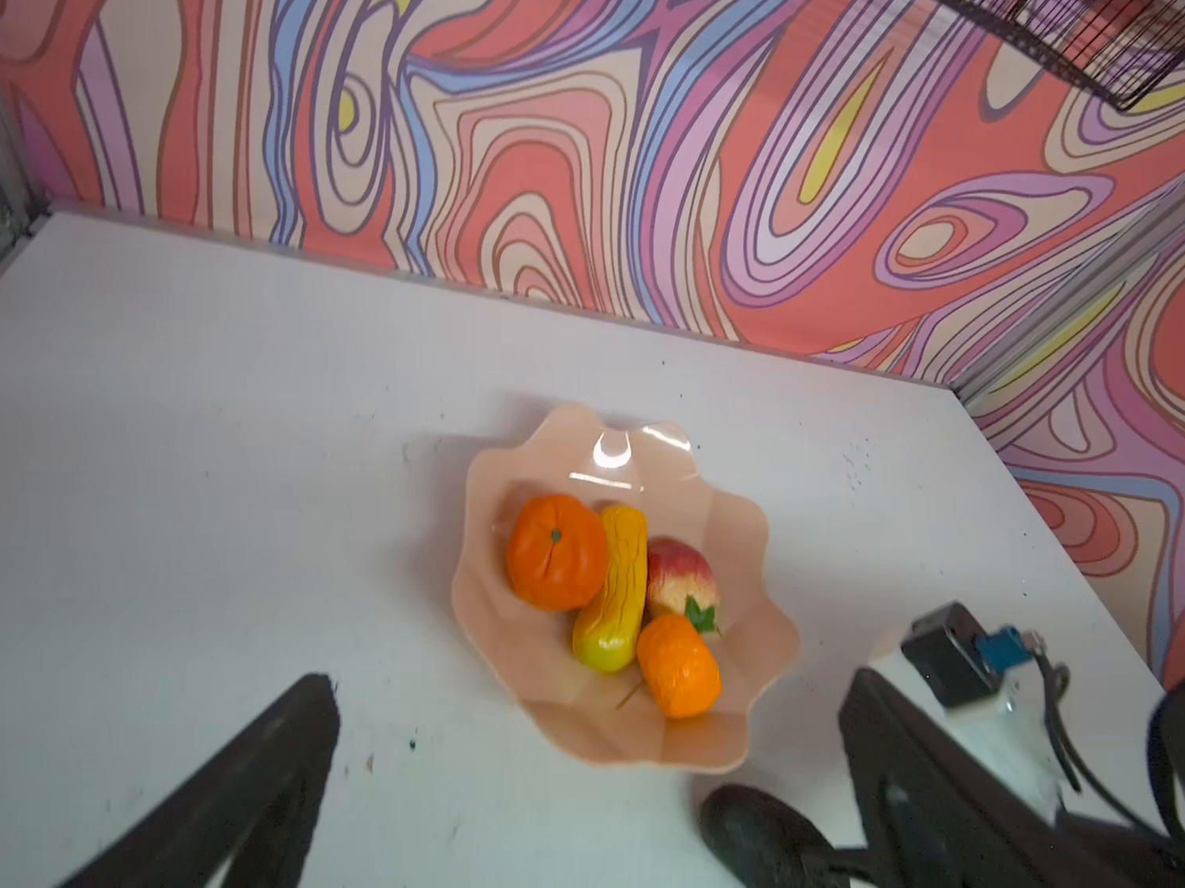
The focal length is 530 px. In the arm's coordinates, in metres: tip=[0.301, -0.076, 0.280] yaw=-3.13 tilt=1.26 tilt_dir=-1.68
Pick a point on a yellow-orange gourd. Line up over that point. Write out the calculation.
Yellow-orange gourd: pixel (605, 633)
Where the gripper would land: (391, 879)
Offset right in the image: about 0.107 m
Offset up in the image: about 0.117 m
Image right, in the arm's axes = (cos(yaw), sin(yaw)) = (cos(-3.13), sin(-3.13)) = (-1.000, -0.012)
Image up, in the arm's axes = (-sin(yaw), cos(yaw)) = (0.012, -1.000)
Move = offset right * image right + offset up * image up = 0.107 * (-1.000, -0.012) + 0.117 * (0.012, -1.000) = (-0.106, -0.118) m
Target = tip + move = (0.301, -0.076) + (-0.106, -0.118) = (0.195, -0.194) m
Distance to move = sqrt((-0.106)^2 + (-0.118)^2) = 0.159 m
Already lined up (within 0.02 m)? 0.159 >= 0.02, so no
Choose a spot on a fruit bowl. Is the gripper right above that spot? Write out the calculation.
Fruit bowl: pixel (595, 715)
Where the gripper would land: (391, 879)
Offset right in the image: about 0.104 m
Offset up in the image: about 0.074 m
Image right, in the arm's axes = (cos(yaw), sin(yaw)) = (cos(-3.13), sin(-3.13)) = (-1.000, -0.012)
Image up, in the arm's axes = (-sin(yaw), cos(yaw)) = (0.012, -1.000)
Move = offset right * image right + offset up * image up = 0.104 * (-1.000, -0.012) + 0.074 * (0.012, -1.000) = (-0.103, -0.075) m
Target = tip + move = (0.301, -0.076) + (-0.103, -0.075) = (0.198, -0.151) m
Distance to move = sqrt((-0.103)^2 + (-0.075)^2) = 0.127 m
Lined up (within 0.02 m)? 0.127 >= 0.02, so no
